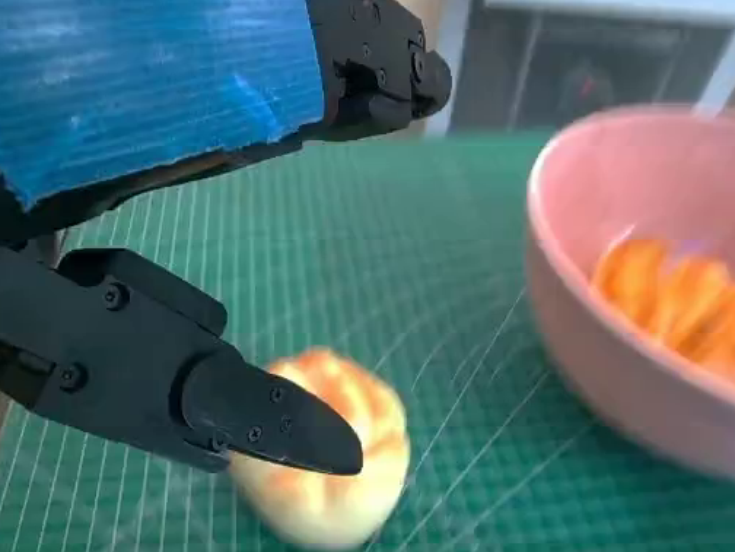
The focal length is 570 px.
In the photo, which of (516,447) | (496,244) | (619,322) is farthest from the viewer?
(496,244)

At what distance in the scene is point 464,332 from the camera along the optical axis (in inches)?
12.48

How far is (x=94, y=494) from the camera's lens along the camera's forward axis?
23.4 cm

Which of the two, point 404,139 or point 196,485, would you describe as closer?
point 196,485

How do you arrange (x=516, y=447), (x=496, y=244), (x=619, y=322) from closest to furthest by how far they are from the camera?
(x=619, y=322), (x=516, y=447), (x=496, y=244)

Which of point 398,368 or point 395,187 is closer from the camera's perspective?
point 398,368

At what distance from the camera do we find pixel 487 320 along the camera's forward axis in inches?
12.75

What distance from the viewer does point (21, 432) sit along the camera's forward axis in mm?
251

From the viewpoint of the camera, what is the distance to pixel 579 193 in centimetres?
29.3

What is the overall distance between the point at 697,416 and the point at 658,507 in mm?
84

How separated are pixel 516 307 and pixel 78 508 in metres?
0.244

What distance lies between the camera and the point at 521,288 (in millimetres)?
344

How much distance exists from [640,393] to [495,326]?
122mm

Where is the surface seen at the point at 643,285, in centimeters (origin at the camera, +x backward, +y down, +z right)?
(-25.1, 0.4, 11.9)

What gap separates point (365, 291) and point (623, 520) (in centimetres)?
17.1

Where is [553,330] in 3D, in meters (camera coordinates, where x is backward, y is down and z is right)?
(-0.235, 0.022, 0.075)

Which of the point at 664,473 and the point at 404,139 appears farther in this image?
the point at 404,139

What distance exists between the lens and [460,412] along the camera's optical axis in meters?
0.279

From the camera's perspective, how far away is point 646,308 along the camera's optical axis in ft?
0.803

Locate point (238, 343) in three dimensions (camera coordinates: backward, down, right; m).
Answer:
(-0.299, 0.036, -0.068)

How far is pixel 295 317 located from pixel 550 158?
153 millimetres

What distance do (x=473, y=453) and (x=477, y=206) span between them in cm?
19.0

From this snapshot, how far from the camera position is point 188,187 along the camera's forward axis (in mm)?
392
